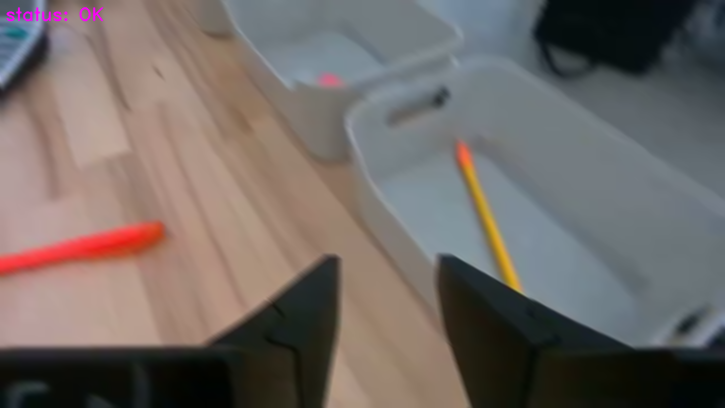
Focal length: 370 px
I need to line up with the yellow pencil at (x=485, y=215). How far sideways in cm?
8.1 centimetres right, roughly.
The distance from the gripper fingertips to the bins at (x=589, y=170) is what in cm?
Distance is 19.6 centimetres.
